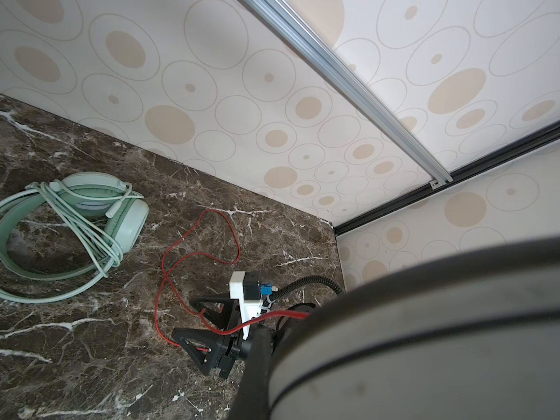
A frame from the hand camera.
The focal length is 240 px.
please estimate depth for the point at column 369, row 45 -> Around 419mm.
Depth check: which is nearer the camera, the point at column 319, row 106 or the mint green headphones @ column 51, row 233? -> The mint green headphones @ column 51, row 233.
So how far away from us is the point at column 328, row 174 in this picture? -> Around 742mm.
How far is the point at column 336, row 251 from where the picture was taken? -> Around 950mm.
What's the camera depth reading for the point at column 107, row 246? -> Around 384mm.
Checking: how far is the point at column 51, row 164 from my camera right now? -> Around 435mm.
